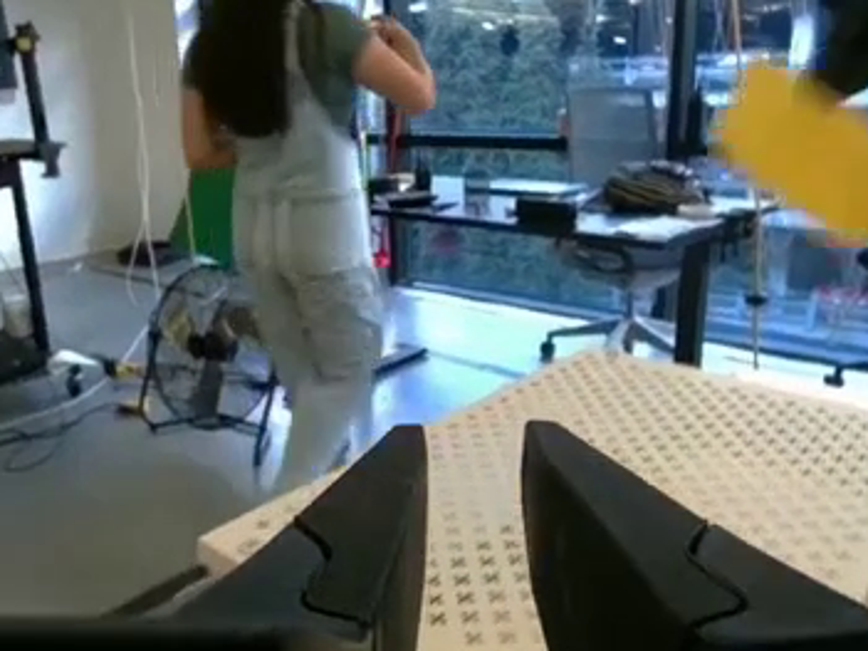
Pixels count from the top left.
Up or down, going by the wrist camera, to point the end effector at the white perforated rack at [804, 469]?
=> down
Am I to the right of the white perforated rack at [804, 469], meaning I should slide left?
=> No
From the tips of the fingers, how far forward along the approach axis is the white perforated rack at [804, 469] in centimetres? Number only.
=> 23.1
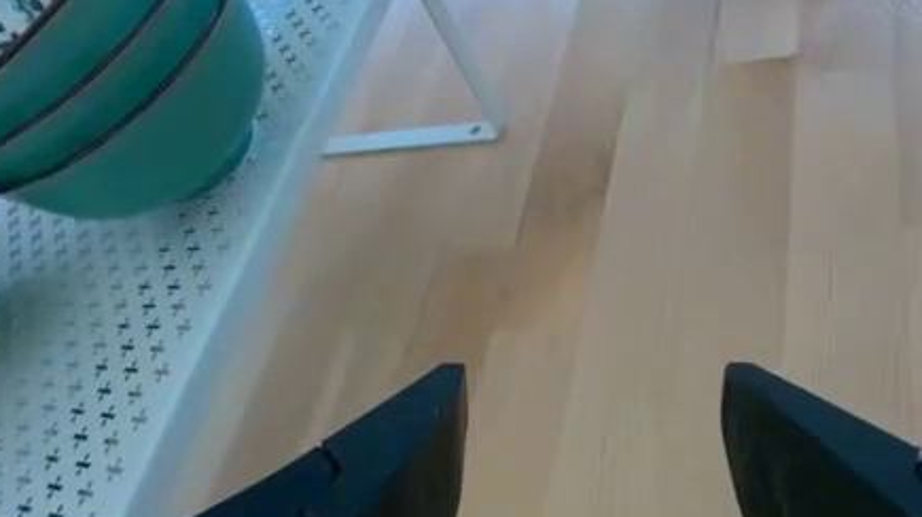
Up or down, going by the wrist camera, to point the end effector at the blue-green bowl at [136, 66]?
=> up
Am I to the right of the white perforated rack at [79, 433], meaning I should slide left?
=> Yes
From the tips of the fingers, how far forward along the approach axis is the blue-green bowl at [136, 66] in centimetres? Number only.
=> 11.1
